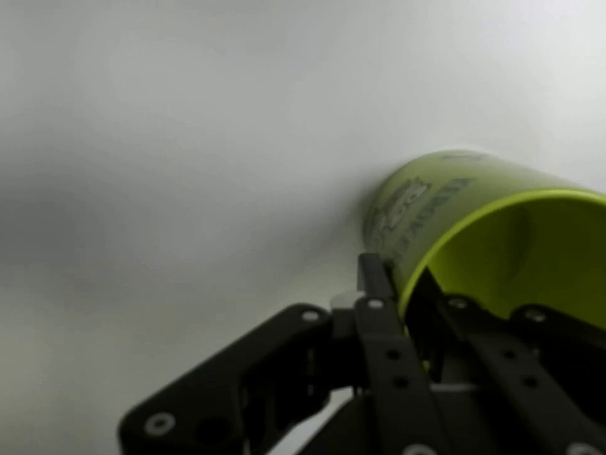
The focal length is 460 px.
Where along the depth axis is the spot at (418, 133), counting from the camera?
21.2 cm
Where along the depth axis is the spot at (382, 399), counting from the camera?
8.4 cm
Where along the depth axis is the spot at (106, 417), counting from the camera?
26.6 cm
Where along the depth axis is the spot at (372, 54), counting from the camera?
20.0 cm
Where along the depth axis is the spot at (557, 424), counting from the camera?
7.5 cm
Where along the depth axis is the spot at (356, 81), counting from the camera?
20.4 cm
